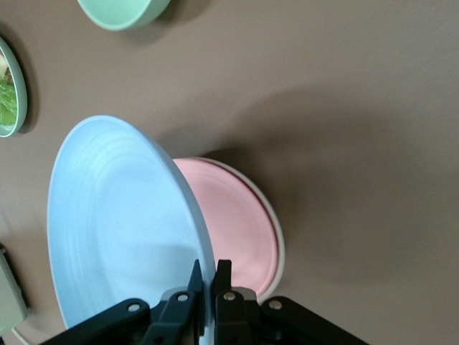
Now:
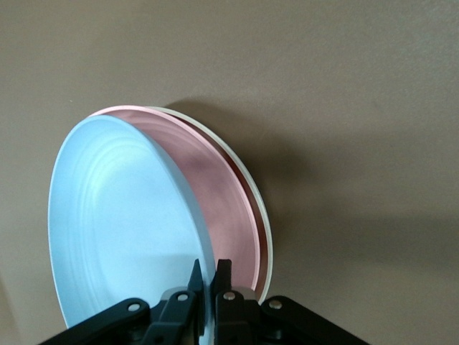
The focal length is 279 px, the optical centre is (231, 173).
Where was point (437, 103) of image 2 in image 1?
[379, 169]
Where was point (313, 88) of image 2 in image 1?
[308, 152]
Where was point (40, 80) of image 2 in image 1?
hidden
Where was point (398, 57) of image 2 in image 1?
[357, 141]
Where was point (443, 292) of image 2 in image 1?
[382, 276]
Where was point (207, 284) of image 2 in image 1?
on the gripper
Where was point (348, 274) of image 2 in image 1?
[329, 264]
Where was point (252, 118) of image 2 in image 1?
[269, 165]
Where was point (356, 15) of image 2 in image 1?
[334, 114]
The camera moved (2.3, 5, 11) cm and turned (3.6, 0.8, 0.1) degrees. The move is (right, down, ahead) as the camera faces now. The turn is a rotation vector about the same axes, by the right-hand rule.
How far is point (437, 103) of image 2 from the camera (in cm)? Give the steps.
Same point in image 1: (379, 169)
Lens distortion: small
Corrected for the turn = (379, 169) rotated by (-3.6, -0.8, -0.1) degrees = (374, 186)
Parallax in y = 186 − 103 = 83 px
Pixels from centre = 186 − 173 = 13 px
Depth = (focal length × move down − pixels from centre × move ahead) / parallax = (279 × 5 − 13 × 11) / 83 = (1395 − 143) / 83 = 1252 / 83 = 15.1 cm
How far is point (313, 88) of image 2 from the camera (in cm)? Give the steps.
Same point in image 1: (308, 152)
Lens distortion: small
Corrected for the turn = (308, 152) rotated by (-3.6, -0.8, -0.1) degrees = (304, 169)
Parallax in y = 169 − 88 = 81 px
Pixels from centre = 169 − 173 = -4 px
Depth = (focal length × move down − pixels from centre × move ahead) / parallax = (279 × 5 − (-4) × 11) / 81 = (1395 − (-44)) / 81 = 1439 / 81 = 17.8 cm
